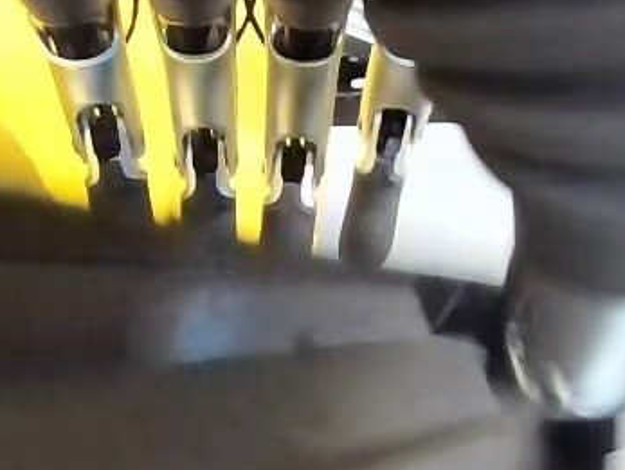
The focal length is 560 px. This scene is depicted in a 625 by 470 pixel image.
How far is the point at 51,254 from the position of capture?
15.9 cm

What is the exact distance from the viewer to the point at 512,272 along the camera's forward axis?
11.2cm

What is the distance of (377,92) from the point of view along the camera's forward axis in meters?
0.137

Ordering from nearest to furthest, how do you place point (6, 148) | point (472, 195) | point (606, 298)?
point (606, 298) → point (6, 148) → point (472, 195)

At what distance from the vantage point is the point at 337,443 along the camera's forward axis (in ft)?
0.509

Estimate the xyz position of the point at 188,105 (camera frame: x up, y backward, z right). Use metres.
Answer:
(0.033, -0.142, -0.032)

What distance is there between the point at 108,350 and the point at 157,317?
1.7cm

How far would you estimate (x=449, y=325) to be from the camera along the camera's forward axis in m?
0.186

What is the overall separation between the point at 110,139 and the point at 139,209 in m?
0.019

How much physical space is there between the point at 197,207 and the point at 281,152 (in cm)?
2.7

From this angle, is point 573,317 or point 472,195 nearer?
point 573,317

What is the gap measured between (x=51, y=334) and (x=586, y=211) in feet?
0.429

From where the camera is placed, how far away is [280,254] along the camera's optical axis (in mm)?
168

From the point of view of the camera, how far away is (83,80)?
4.89 inches

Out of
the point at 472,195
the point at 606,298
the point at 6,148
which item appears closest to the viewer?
the point at 606,298

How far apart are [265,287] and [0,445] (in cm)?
9.1

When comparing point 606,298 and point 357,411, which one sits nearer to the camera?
point 606,298

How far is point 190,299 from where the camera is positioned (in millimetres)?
167

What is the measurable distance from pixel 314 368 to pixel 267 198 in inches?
2.02

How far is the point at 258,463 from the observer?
145 millimetres

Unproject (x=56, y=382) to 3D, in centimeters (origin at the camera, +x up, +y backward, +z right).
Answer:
(-4.4, -15.7, -7.6)

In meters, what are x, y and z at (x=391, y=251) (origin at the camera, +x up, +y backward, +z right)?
(-0.005, -0.182, 0.024)
